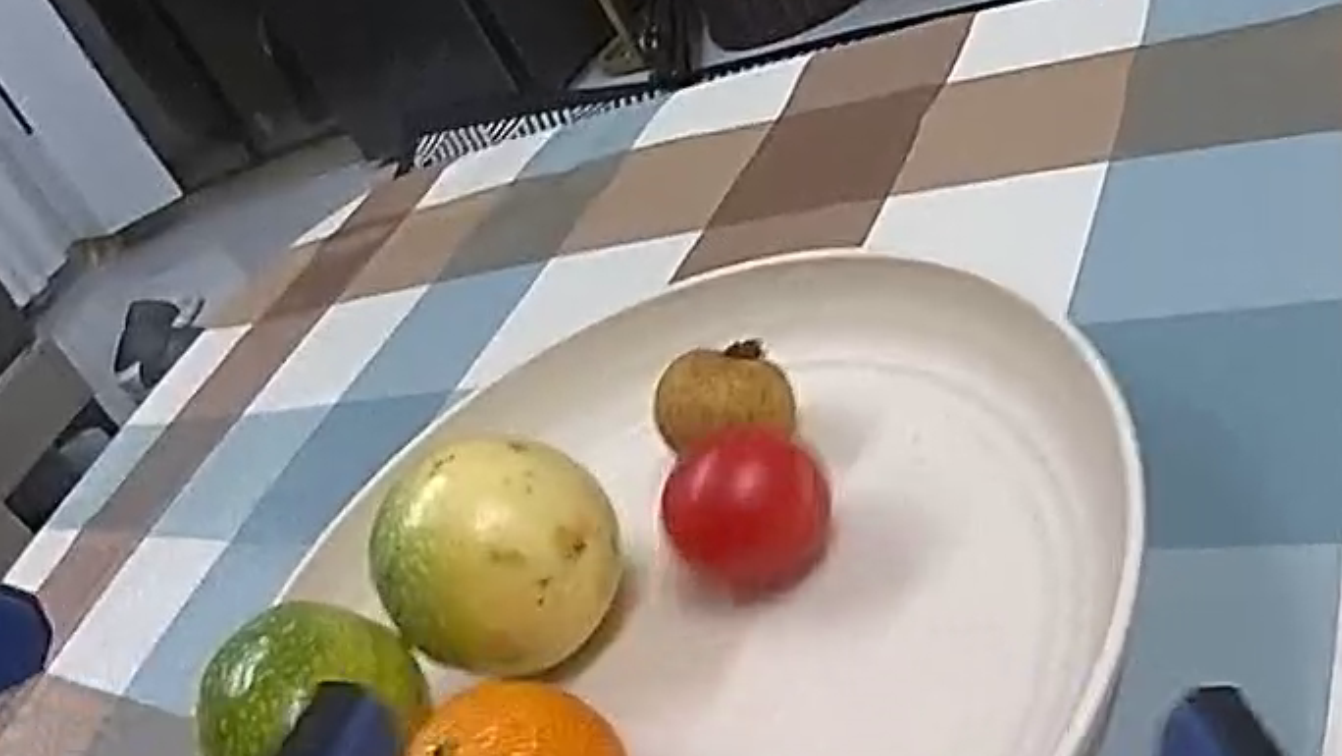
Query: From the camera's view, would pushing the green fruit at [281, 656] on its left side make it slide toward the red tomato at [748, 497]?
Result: yes
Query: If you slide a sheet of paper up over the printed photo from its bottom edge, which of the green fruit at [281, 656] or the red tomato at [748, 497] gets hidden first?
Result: the green fruit
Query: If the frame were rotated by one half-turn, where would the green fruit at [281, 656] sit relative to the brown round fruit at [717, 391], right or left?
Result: right
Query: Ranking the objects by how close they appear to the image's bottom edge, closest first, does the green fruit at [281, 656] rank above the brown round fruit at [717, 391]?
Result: yes
